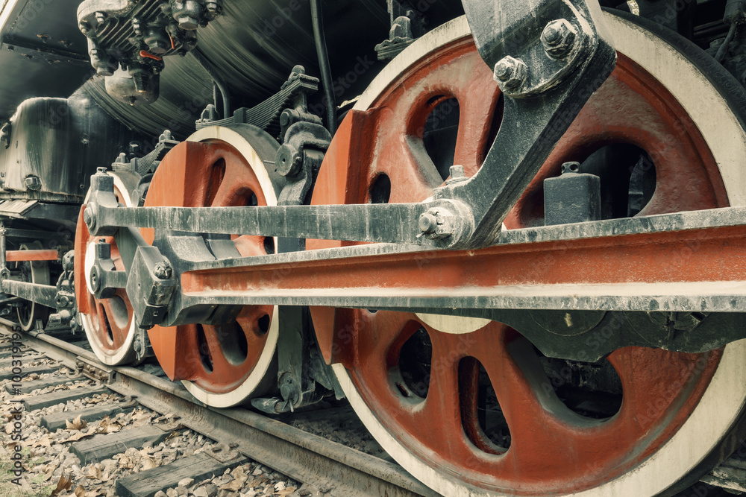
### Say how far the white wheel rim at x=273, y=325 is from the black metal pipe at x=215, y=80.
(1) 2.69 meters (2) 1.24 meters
(2) 1.24 meters

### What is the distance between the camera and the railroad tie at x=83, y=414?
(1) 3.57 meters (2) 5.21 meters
(1) 3.57 meters

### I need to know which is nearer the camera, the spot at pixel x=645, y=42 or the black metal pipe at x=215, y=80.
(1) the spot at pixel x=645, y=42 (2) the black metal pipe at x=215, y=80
(1) the spot at pixel x=645, y=42

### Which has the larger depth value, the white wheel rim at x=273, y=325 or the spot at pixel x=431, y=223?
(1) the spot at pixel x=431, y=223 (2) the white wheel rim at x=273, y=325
(2) the white wheel rim at x=273, y=325

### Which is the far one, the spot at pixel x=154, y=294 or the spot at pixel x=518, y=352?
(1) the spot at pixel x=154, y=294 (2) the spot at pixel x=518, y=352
(1) the spot at pixel x=154, y=294

